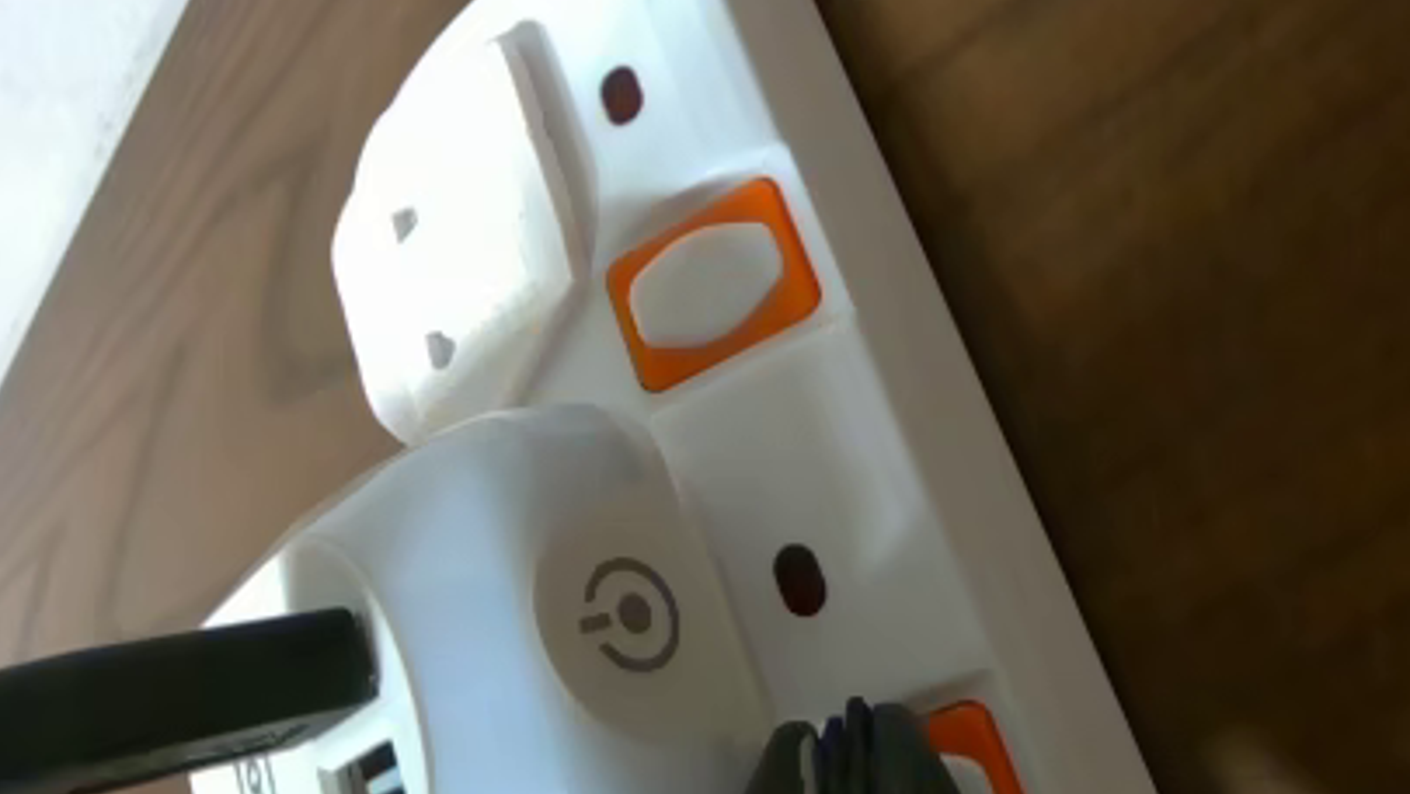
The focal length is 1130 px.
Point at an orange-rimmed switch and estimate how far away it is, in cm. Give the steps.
Position in the image: (715, 283)
Opposite edges: (622, 328), (799, 239)
Apparent span = √((799 - 622)² + (328 - 239)²) = 198 px
Physical span ≈ 2.1 cm
Depth = focal length × physical span / apparent span = 1130 × 2.1 / 198 = 12.0 cm
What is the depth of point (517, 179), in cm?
12.6
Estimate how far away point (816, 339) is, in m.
0.111
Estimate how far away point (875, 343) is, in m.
0.110
